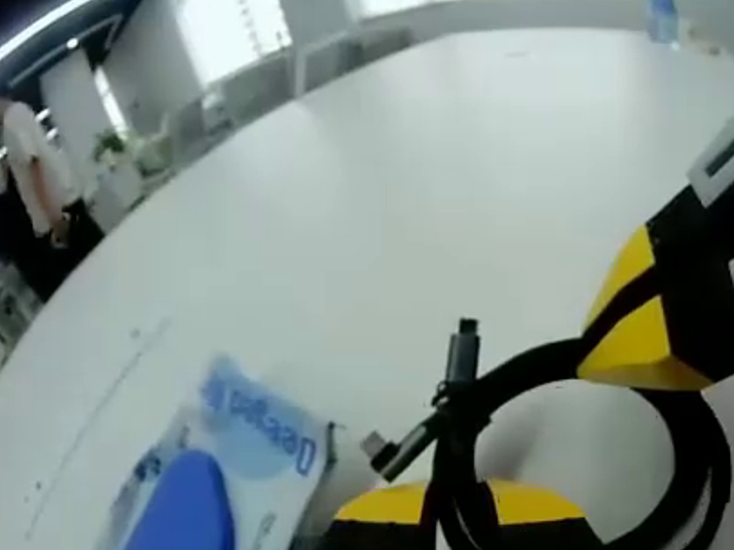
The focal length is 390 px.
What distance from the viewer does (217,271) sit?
0.349 metres

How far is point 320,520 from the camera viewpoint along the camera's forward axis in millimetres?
142

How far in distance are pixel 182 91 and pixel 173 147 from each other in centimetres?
233.2

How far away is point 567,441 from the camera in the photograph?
128 mm

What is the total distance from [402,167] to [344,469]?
29.6cm

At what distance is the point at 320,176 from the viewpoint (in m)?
0.432

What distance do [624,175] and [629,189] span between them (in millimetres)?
24

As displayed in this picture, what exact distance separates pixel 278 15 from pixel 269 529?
3.325 m

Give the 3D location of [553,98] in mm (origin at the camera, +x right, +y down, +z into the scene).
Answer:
(232, -244, 434)

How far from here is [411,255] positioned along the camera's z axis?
25.9 centimetres

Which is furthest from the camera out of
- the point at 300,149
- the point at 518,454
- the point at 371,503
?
the point at 300,149

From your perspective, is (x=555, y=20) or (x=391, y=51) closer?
(x=555, y=20)

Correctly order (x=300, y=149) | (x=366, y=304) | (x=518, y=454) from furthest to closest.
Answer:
1. (x=300, y=149)
2. (x=366, y=304)
3. (x=518, y=454)

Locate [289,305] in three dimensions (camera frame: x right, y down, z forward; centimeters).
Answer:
(-5.4, 2.0, 26.4)

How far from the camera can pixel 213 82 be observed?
3462mm

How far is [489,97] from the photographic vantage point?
49.7 centimetres

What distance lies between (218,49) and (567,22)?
310.1 centimetres

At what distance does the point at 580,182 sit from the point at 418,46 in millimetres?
1322

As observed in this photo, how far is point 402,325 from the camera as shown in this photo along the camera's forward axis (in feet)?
0.694

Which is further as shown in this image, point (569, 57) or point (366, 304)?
point (569, 57)

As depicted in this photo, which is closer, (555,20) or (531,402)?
(531,402)

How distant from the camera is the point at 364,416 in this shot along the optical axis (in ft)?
0.574

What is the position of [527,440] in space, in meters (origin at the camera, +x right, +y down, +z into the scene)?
(0.063, 0.067, 0.136)
